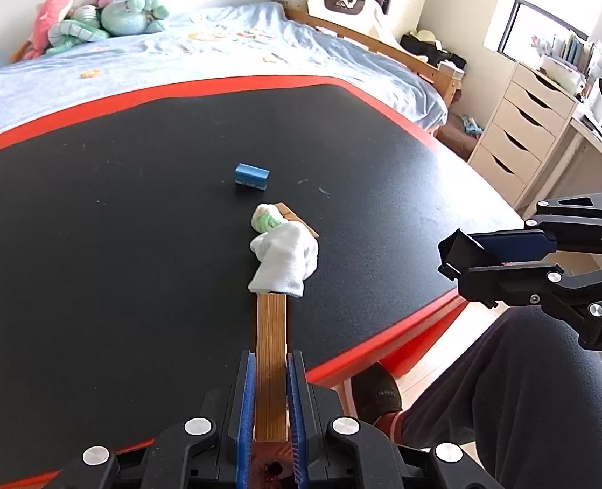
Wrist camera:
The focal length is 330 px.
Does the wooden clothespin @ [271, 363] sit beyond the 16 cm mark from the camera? No
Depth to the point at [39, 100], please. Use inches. Around 22.0 in.
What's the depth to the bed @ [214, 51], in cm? It's roughly 88.4 cm from the lens.
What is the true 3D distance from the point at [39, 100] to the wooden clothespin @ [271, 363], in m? They're about 0.857 m apart.
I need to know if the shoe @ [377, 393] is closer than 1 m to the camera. Yes
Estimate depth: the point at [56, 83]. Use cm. The camera is 63.2 cm from the point at [56, 83].
